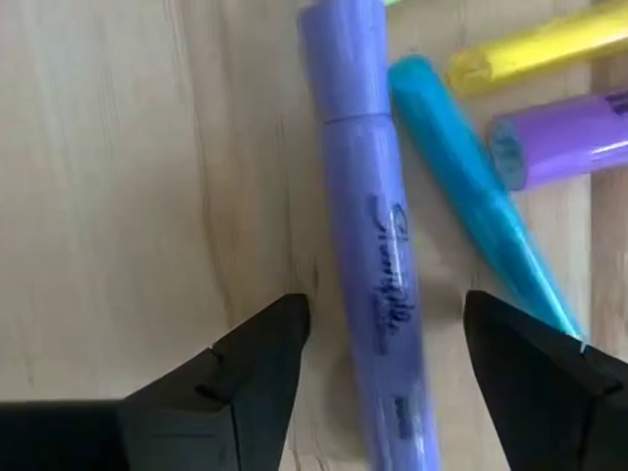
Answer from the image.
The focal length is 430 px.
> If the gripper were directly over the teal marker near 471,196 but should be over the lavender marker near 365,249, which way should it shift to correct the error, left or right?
Left.
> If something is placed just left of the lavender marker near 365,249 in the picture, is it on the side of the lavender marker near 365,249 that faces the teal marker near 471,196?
No.
